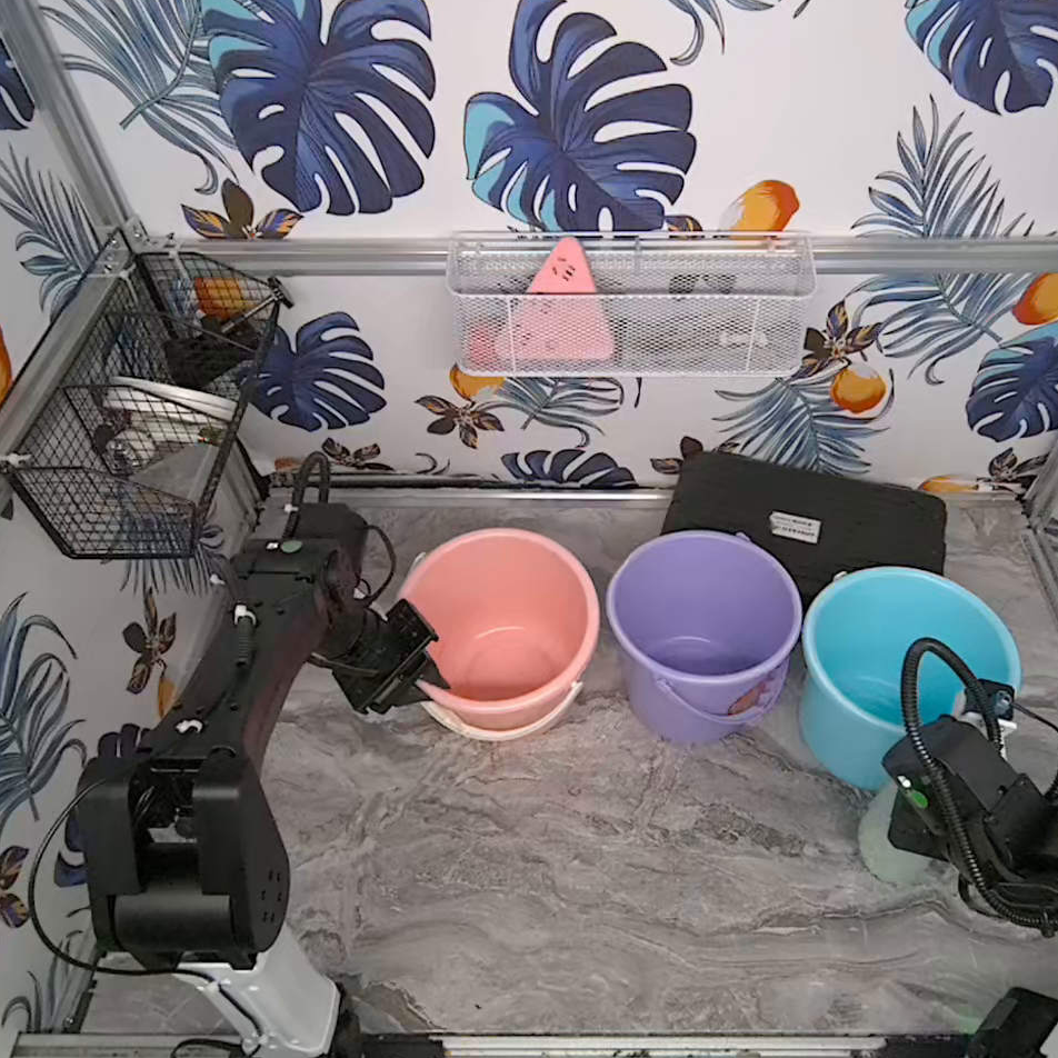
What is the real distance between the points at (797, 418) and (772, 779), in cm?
51.0
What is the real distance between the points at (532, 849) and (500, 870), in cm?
4.2
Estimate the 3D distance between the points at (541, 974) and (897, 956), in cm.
35.8
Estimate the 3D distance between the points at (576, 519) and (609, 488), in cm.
9.8
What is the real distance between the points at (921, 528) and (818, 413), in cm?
21.1
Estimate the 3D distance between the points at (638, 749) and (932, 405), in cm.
62.9
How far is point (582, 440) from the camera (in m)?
1.203
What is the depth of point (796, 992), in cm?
81.6
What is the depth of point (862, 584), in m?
0.911
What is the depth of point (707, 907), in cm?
86.6
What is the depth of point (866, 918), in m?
0.862
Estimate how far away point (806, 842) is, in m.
0.912
